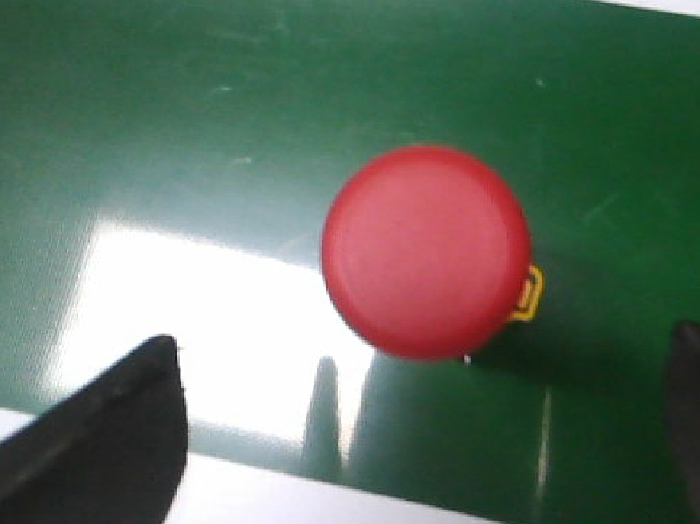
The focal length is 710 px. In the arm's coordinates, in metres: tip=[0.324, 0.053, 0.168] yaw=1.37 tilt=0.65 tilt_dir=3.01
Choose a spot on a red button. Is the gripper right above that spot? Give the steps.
Red button: at (426, 241)
Going straight down, the gripper lands at: (453, 391)
Offset right in the image ≈ 0.000 m
Offset up in the image ≈ 0.020 m
Image right, in the arm's axes = (cos(yaw), sin(yaw)) = (cos(1.37), sin(1.37)) = (0.199, 0.980)
Image up, in the arm's axes = (-sin(yaw), cos(yaw)) = (-0.980, 0.199)
Move = offset right × image right + offset up × image up = 0.000 × (0.199, 0.980) + 0.020 × (-0.980, 0.199) = (-0.020, 0.004) m
New position = tip + move = (0.324, 0.053) + (-0.020, 0.004) = (0.304, 0.057) m
Length of the move = √((-0.020)² + 0.004²) = 0.02040 m
Lined up (within 0.02 m)? 0.02040 ≥ 0.02, so no
